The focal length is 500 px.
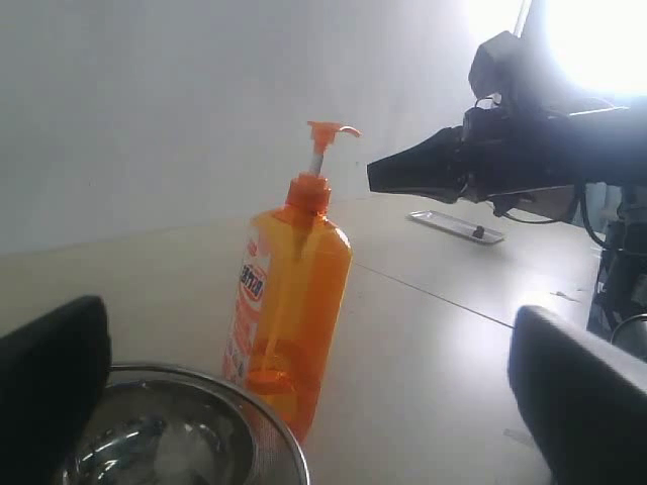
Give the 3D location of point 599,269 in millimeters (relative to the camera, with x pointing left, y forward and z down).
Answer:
(-592, 1069, 104)

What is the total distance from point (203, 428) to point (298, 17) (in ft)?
2.743

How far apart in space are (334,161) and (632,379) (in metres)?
1.204

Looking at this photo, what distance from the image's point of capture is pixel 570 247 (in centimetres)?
135.0

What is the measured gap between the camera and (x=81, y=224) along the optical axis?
76.1cm

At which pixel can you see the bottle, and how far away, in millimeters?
[287, 302], 369 millimeters

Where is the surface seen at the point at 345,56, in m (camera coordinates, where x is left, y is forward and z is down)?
(-0.055, 1.153, -0.380)

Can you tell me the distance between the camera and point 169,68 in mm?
789

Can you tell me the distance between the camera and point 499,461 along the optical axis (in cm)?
47.4

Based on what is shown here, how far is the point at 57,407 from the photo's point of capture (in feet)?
0.321

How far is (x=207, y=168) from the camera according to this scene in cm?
92.8

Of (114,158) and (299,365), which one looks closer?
(299,365)

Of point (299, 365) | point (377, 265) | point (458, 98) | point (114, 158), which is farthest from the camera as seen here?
point (458, 98)

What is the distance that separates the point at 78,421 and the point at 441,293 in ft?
2.631

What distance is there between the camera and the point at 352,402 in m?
0.519

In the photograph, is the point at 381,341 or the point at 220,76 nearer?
the point at 381,341

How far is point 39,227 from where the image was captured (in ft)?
2.334

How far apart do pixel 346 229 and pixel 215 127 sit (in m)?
0.383
